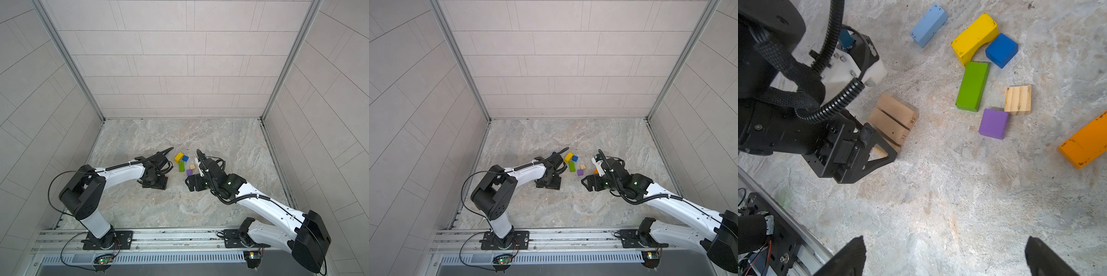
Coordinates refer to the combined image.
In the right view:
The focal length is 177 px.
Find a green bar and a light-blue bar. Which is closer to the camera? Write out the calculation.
Green bar: pixel (972, 86), depth ~ 23.7 cm
Light-blue bar: pixel (929, 24), depth ~ 28.2 cm
Depths: 23.7 < 28.2
Answer: green bar
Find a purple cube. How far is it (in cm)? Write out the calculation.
Position in the image: (993, 123)
Endpoints: (990, 137), (997, 110)
Size in the image = sqrt((997 - 990)**2 + (137 - 110)**2) = 28 px
Physical size ~ 3.3 cm
Depth = focal length * physical size / size in the image = 177 * 3.3 / 28 = 20.9 cm
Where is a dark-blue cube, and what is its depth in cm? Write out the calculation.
Position in the image: (1001, 50)
Endpoints: (992, 42), (1012, 58)
Size in the image = sqrt((1012 - 992)**2 + (58 - 42)**2) = 26 px
Physical size ~ 3.3 cm
Depth = focal length * physical size / size in the image = 177 * 3.3 / 26 = 22.5 cm
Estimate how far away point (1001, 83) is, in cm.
23.8
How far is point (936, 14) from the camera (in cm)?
28.0
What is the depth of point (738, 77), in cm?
11.3
